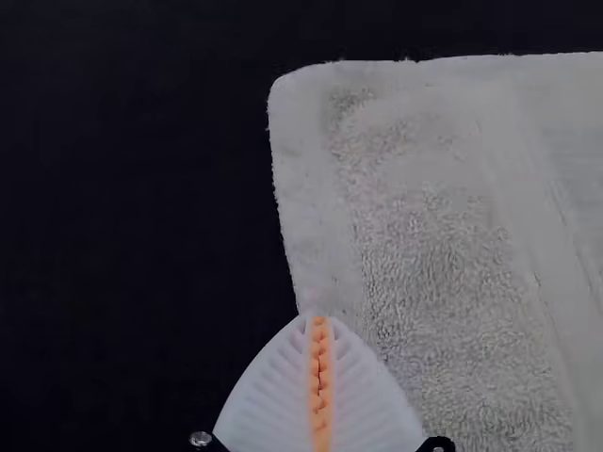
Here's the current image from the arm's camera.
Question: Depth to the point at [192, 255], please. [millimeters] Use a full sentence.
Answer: The point at [192, 255] lies at roughly 160 millimeters from the camera.

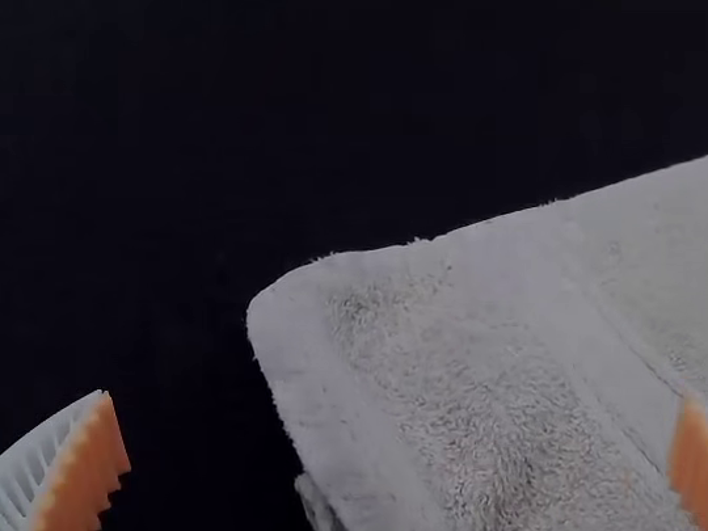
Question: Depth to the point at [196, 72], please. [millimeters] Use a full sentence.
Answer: The point at [196, 72] lies at roughly 236 millimeters from the camera.

